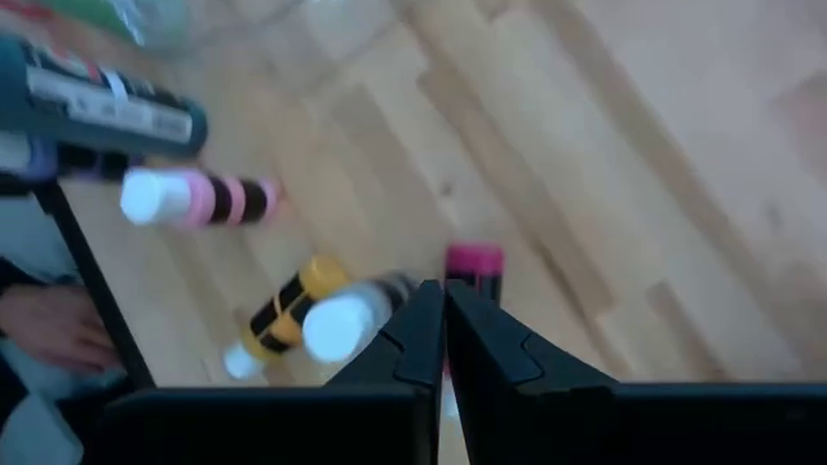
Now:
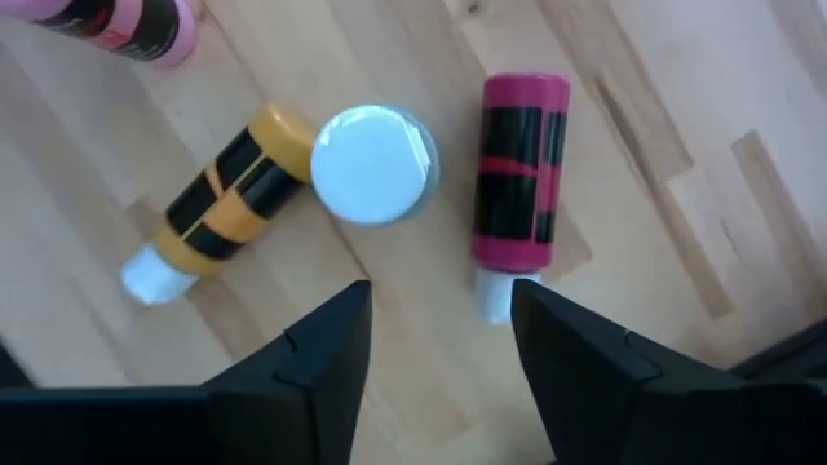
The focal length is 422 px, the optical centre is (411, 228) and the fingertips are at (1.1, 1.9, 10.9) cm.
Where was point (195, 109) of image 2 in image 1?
[274, 251]
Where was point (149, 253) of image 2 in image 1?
[239, 346]
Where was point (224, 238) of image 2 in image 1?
[279, 342]
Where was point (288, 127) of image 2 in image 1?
[320, 275]
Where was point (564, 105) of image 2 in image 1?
[499, 266]
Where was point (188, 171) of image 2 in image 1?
[266, 290]
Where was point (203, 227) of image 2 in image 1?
[268, 335]
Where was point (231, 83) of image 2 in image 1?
[296, 236]
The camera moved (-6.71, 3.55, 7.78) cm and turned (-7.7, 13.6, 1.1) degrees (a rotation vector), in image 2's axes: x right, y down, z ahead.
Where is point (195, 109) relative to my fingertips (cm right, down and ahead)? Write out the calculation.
Same point in image 1: (274, 251)
Lens distortion: small
With the camera's turn undone = (274, 251) rotated by (7.7, -13.6, -1.1) degrees = (151, 197)
Shift in y = 197 - 109 = 88 px
Pixels from centre = 197 - 228 = -31 px
Depth = (focal length * move down - pixels from centre * move ahead) / shift = (422 * 3.55 - (-31) * 7.78) / 88 = (1498.1 - (-241.18)) / 88 = 1739.28 / 88 = 19.8 cm
Right of the camera = (x - centre x) * depth / focal length = (195 - 411) * 19.8 / 422 = -10.1 cm
Down from the camera = (y - centre y) * depth / focal length = (109 - 228) * 19.8 / 422 = -5.6 cm
From the fingertips = (right, down, depth) - fingertips = (-10.1, -5.6, 19.8) - (1.1, 1.9, 10.9) = (-11.2, -7.5, 8.9) cm
Is that point where the fingertips would close? no
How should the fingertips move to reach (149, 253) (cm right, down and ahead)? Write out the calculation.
Same point in image 1: (239, 346)
Lens distortion: small
With the camera's turn undone = (239, 346) rotated by (7.7, -13.6, -1.1) degrees = (117, 303)
Shift in y = 303 - 253 = 50 px
Pixels from centre = 303 - 228 = 75 px
Depth = (focal length * move down - pixels from centre * move ahead) / shift = (422 * 3.55 - 75 * 7.78) / 50 = (1498.1 - 583.5) / 50 = 914.6 / 50 = 18.3 cm
Right of the camera = (x - centre x) * depth / focal length = (149 - 411) * 18.3 / 422 = -11.4 cm
Down from the camera = (y - centre y) * depth / focal length = (253 - 228) * 18.3 / 422 = 1.1 cm
From the fingertips = (right, down, depth) - fingertips = (-11.4, 1.1, 18.3) - (1.1, 1.9, 10.9) = (-12.5, -0.8, 7.4) cm
Is that point where the fingertips would close? no
